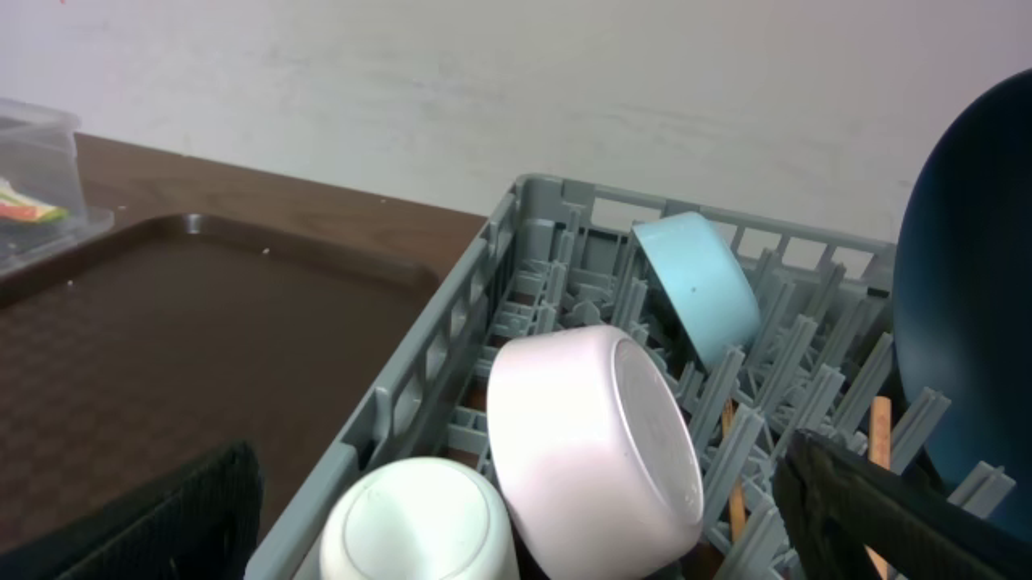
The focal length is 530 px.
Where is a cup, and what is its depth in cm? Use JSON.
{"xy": [421, 524], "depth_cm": 16.4}
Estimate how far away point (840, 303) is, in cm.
46.3
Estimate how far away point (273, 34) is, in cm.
58.1
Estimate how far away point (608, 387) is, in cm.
20.4
